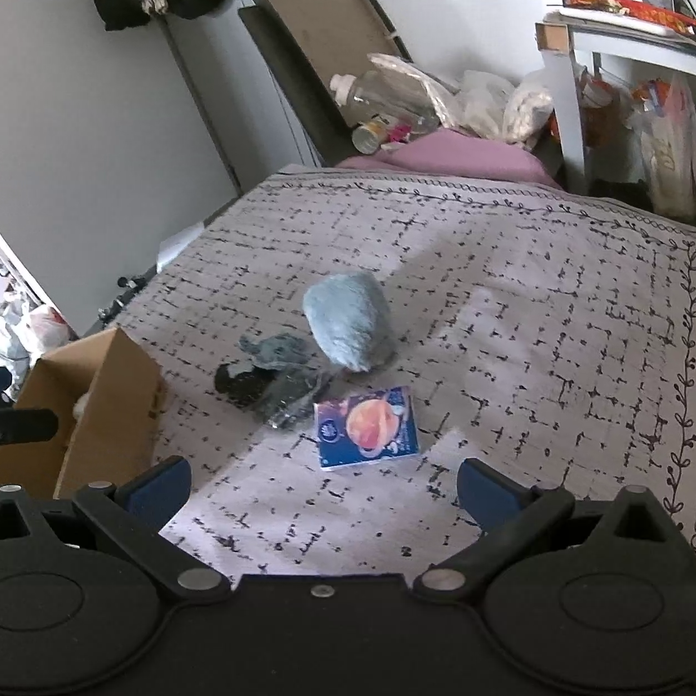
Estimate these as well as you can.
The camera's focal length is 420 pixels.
> Before grasping, the arm should get the cardboard box located at (111, 444) into the image centre. Should the camera yaw left or right?
A. right B. left
B
> To approach the cardboard box located at (111, 444), should a gripper at the image's centre head right or left in the picture?
A. left B. right
A
